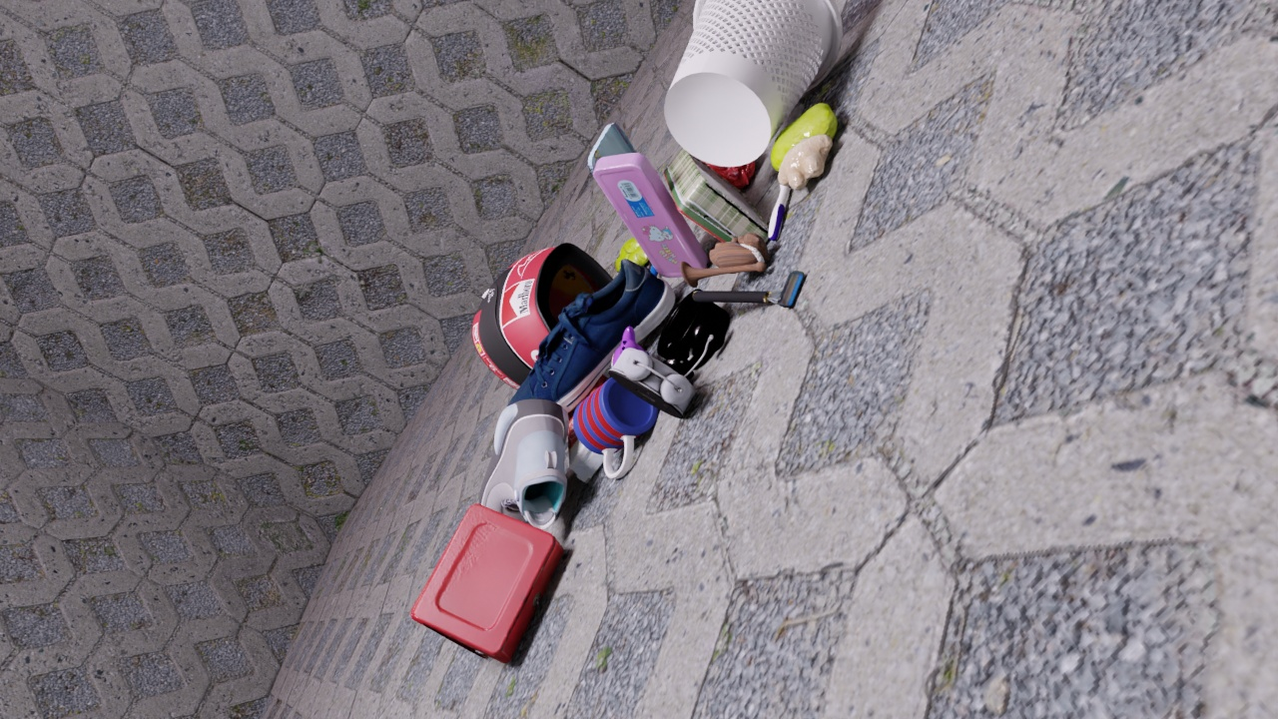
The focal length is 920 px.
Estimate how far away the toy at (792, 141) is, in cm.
104.3
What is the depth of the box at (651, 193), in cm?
117.7
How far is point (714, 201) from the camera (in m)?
1.10
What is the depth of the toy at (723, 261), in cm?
102.9
